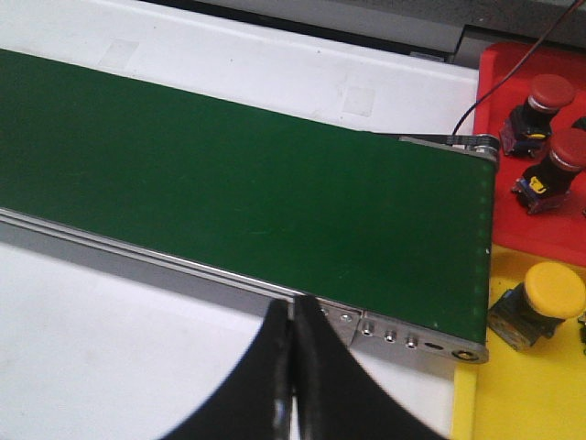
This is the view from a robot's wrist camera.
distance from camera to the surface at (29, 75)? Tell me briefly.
400 mm.

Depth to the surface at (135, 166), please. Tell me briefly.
Estimated at 347 mm.

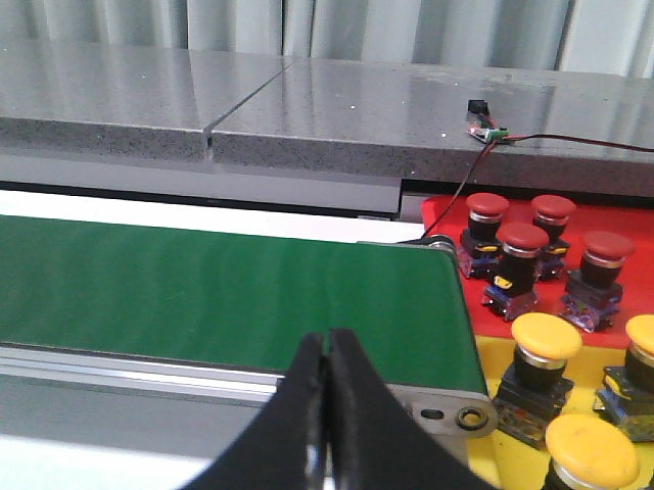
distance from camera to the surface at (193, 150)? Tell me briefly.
575 mm.

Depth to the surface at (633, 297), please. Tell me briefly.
Estimated at 465 mm.

